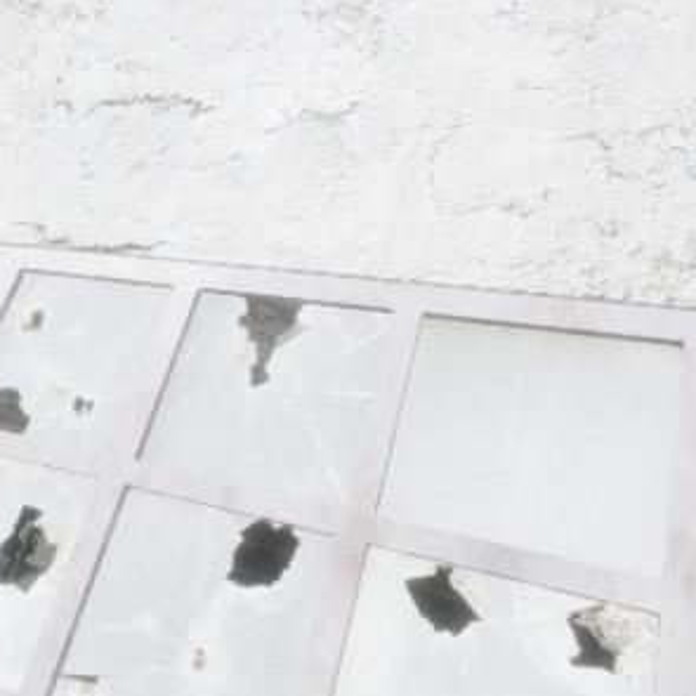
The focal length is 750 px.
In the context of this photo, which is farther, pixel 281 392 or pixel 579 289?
pixel 281 392

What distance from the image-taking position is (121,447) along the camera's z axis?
387 cm

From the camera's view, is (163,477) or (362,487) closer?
(362,487)

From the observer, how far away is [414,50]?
4.64m

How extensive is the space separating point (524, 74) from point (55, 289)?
7.67 meters

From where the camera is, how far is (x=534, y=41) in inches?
175

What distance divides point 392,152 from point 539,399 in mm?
5743

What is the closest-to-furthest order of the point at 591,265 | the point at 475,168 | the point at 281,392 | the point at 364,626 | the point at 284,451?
the point at 591,265 < the point at 475,168 < the point at 281,392 < the point at 284,451 < the point at 364,626

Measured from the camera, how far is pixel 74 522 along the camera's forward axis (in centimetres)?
2186

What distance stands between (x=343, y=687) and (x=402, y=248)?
18.8m

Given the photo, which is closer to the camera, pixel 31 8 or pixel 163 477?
pixel 163 477

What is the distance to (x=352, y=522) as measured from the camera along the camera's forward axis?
3.44m

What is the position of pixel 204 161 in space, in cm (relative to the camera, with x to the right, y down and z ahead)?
(-91, -117, 462)

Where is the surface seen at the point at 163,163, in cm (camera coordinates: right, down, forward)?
(-119, -118, 469)

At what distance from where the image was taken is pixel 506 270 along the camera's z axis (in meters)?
3.82

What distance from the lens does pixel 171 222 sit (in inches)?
175

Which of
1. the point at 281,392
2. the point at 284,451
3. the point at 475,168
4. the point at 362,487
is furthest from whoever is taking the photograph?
the point at 284,451

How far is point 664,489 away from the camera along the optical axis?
11140mm

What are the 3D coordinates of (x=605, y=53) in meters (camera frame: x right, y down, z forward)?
(1.38, -1.62, 4.30)

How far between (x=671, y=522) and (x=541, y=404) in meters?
6.42

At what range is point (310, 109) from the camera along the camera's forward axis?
461cm

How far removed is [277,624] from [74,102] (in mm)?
11249

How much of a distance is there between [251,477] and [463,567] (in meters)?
14.7
